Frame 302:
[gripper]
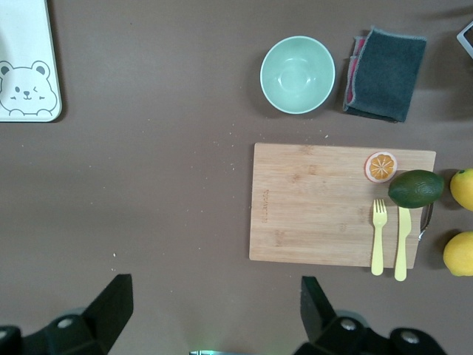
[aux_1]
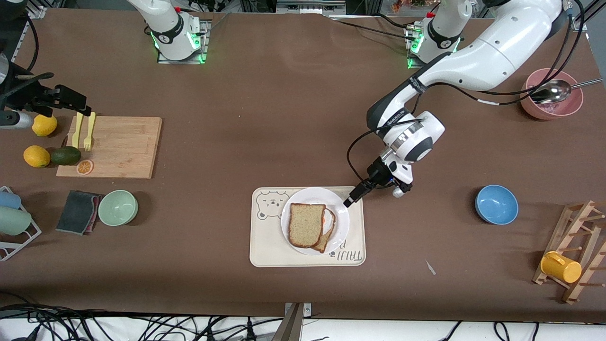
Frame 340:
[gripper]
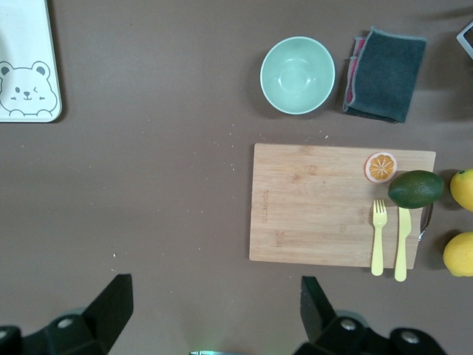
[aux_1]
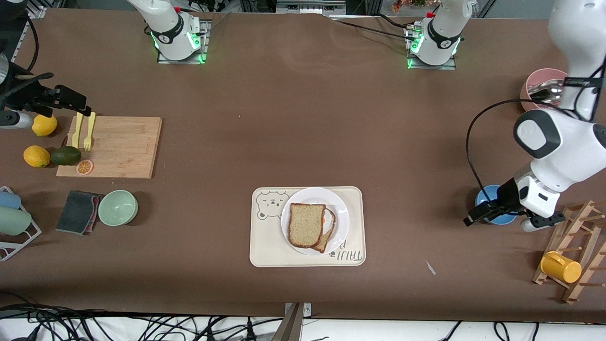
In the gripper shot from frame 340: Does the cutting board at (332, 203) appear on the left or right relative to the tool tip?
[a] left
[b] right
[b]

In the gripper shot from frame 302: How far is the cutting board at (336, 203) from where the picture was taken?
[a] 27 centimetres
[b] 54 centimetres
[b]

